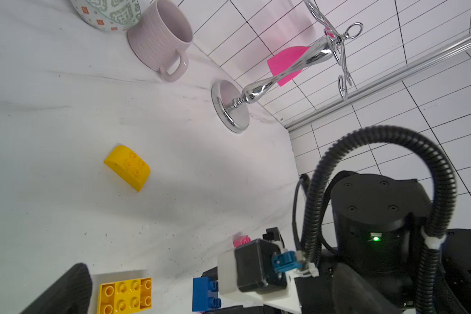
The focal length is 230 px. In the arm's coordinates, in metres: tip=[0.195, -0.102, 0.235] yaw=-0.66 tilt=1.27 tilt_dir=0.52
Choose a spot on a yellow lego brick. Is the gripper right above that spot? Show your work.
Yellow lego brick: pixel (126, 164)
Spot straight below the gripper: (31, 300)
Gap right in the picture ≈ 0.049 m
Gap up in the picture ≈ 0.149 m
Picture right, in the arm's axes = (cos(yaw), sin(yaw)) = (cos(-0.66), sin(-0.66)) = (0.790, -0.613)
Picture up, in the arm's axes = (-sin(yaw), cos(yaw)) = (0.613, 0.790)
Move = gap right · picture right + gap up · picture up = 0.049 · (0.790, -0.613) + 0.149 · (0.613, 0.790) = (0.130, 0.088) m
Target = tip + move = (0.195, -0.102) + (0.130, 0.088) = (0.325, -0.014) m
Distance to move = √(0.130² + 0.088²) = 0.157 m
Lined up (within 0.02 m)? 0.157 ≥ 0.02, so no
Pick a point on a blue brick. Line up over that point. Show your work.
Blue brick: pixel (205, 287)
Spot straight below the gripper: (31, 300)
Gap right in the picture ≈ 0.140 m
Gap up in the picture ≈ 0.014 m
Picture right, in the arm's axes = (cos(yaw), sin(yaw)) = (cos(-0.66), sin(-0.66)) = (0.790, -0.613)
Picture up, in the arm's axes = (-sin(yaw), cos(yaw)) = (0.613, 0.790)
Move = gap right · picture right + gap up · picture up = 0.140 · (0.790, -0.613) + 0.014 · (0.613, 0.790) = (0.119, -0.075) m
Target = tip + move = (0.195, -0.102) + (0.119, -0.075) = (0.314, -0.177) m
Distance to move = √(0.119² + (-0.075)²) = 0.141 m
Lined up before the move (within 0.02 m)? 0.141 ≥ 0.02, so no
